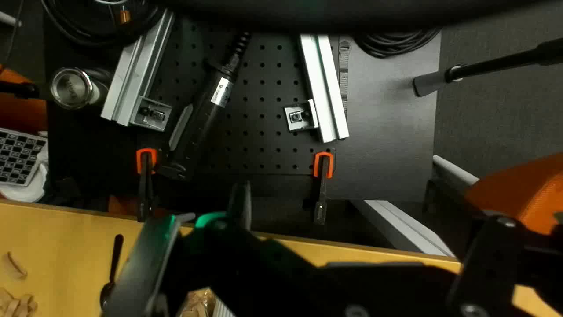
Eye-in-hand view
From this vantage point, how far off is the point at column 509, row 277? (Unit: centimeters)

8.4 centimeters

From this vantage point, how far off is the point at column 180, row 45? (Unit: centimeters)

48.1 centimeters

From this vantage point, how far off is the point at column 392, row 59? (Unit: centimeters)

49.6 centimeters

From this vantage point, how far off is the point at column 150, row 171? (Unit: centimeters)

48.2 centimeters

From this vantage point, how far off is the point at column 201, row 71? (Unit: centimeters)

48.6 centimeters

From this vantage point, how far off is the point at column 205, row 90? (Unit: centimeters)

46.9 centimeters

